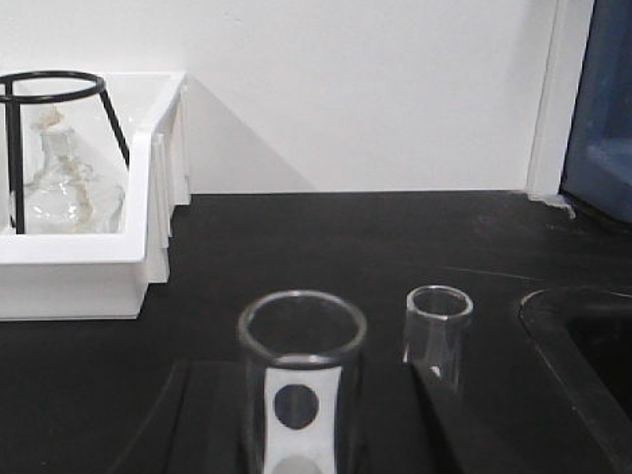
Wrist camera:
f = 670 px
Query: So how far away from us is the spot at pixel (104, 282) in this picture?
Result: approx. 401 millimeters
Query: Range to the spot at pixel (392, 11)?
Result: approx. 560 millimeters
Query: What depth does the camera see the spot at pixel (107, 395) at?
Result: approx. 356 millimeters
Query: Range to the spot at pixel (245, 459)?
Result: approx. 90 millimeters
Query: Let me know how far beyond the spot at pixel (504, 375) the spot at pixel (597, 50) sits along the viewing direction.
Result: approx. 176 millimeters
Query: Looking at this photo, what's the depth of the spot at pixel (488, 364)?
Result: approx. 391 millimeters
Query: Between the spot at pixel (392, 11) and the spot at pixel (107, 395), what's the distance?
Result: approx. 383 millimeters
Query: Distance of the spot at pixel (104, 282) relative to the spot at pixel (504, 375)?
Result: approx. 240 millimeters
